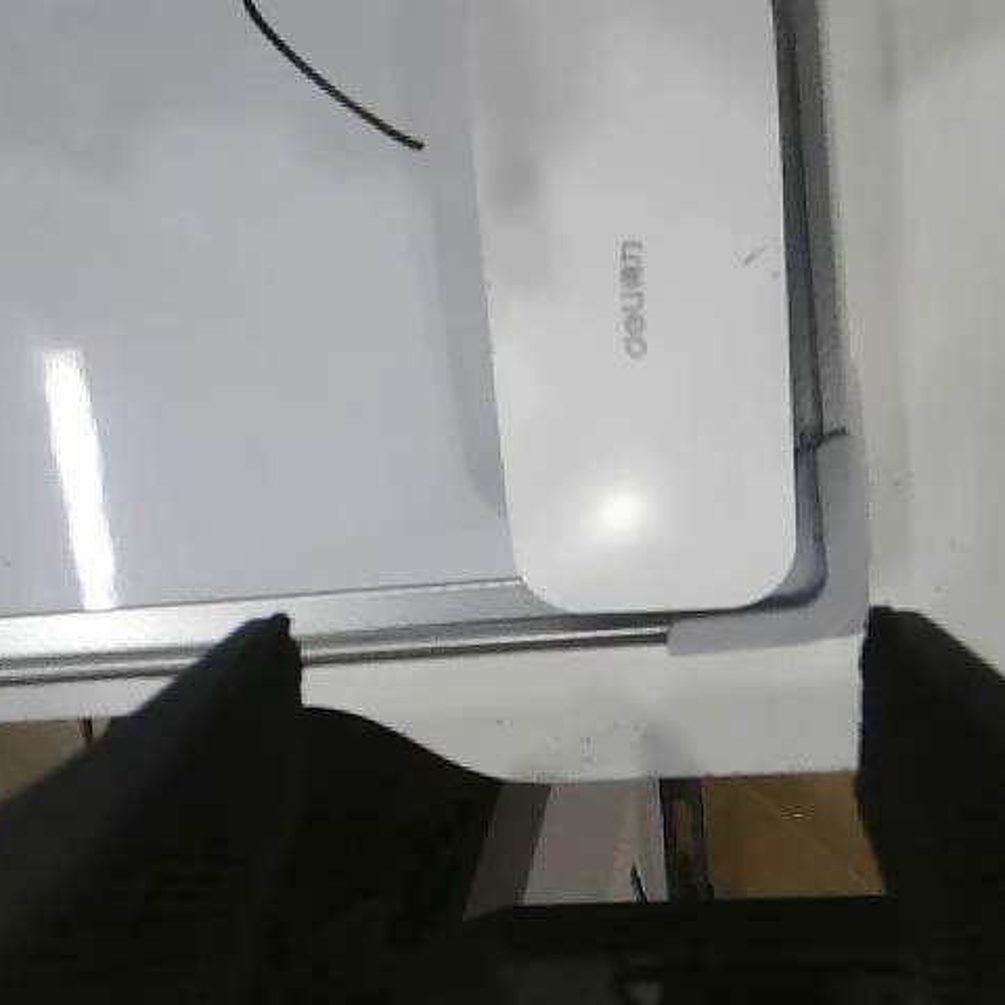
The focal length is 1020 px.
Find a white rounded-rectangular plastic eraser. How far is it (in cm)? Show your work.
Location: (624, 114)
Opposite edges: (487, 309), (787, 296)
Size in pixels = √((787 − 487)² + (309 − 296)²) = 300 px
Real size ≈ 6.1 cm
Depth = focal length × real size ÷ size in pixels = 1020 × 6.1 ÷ 300 = 20.7 cm
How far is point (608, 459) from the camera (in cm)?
21.5
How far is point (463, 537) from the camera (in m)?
0.256
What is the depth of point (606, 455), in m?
0.215
